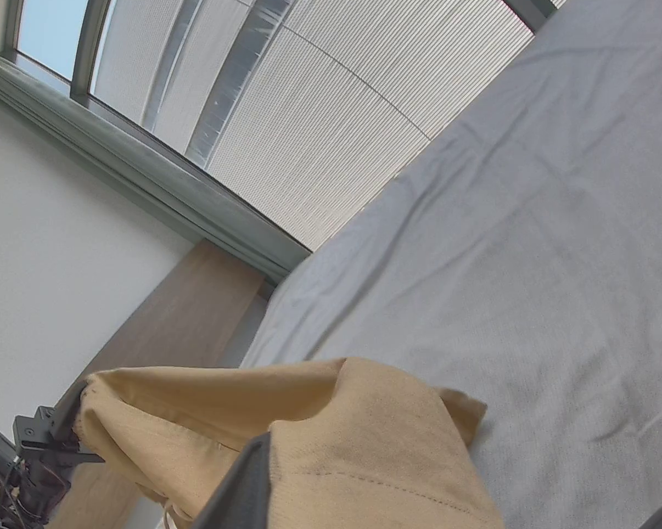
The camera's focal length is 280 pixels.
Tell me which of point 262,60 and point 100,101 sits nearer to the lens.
point 262,60
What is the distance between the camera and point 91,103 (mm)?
1138
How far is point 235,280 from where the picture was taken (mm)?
1324
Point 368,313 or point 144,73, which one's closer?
point 368,313
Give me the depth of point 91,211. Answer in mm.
1098
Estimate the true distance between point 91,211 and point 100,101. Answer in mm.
701
